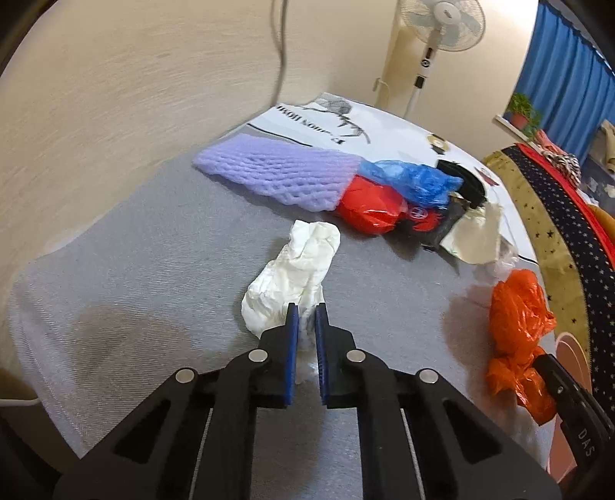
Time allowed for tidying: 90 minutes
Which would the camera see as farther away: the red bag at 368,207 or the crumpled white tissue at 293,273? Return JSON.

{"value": "red bag"}

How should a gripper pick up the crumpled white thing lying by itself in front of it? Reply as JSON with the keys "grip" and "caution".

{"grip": "pinch a raised fold near the middle and lift straight up", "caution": "close gently, since it looks thin and could tear or slip"}

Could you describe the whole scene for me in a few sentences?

A black two-fingered gripper reaches over a grey cloth-covered surface with a crumpled white item lying in front of it. Further back are a folded lilac cloth and a row of crumpled items in red, blue, black and cream, with a bright orange crumpled bag off to the right. Behind them are a beige wall, a standing fan and a blue curtain.

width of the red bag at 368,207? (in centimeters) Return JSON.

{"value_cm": 5.1}

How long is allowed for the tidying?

90 minutes

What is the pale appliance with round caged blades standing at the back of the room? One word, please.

Fan

